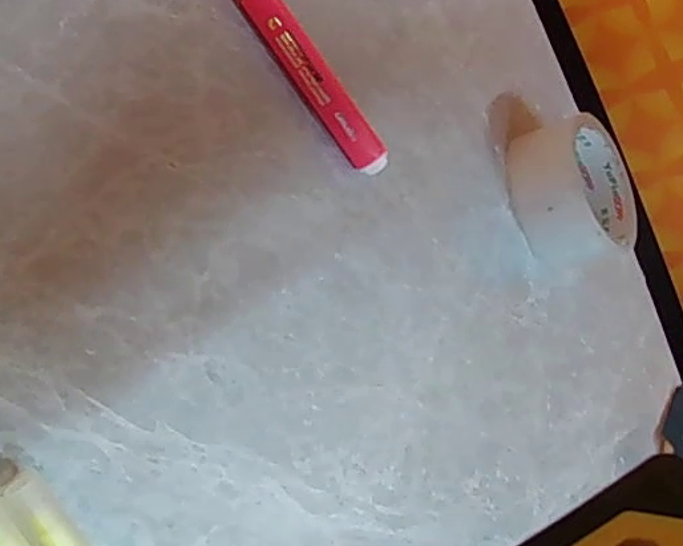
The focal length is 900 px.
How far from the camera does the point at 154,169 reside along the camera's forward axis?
12.25 inches

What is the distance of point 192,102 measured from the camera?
0.333 metres

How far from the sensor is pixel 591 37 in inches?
27.74

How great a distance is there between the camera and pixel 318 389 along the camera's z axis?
13.77 inches

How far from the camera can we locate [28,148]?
0.883ft

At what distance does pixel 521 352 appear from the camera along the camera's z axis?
487 mm

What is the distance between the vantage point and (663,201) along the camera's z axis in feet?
2.387

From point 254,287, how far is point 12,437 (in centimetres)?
12.0

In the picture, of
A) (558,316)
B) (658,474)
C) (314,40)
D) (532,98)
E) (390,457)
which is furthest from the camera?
(532,98)

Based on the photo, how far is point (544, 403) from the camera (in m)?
0.490

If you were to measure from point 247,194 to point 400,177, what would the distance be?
11.0cm

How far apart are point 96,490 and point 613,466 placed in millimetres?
381

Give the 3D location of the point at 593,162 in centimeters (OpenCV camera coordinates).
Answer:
(15.3, -6.5, 52.8)

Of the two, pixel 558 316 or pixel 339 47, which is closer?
pixel 339 47

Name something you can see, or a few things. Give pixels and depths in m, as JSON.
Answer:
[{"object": "red marker", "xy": [300, 64], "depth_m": 0.373}]

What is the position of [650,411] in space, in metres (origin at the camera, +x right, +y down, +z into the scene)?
(0.221, 0.104, 0.616)

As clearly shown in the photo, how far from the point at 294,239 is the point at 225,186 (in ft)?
0.129

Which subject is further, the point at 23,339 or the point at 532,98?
the point at 532,98
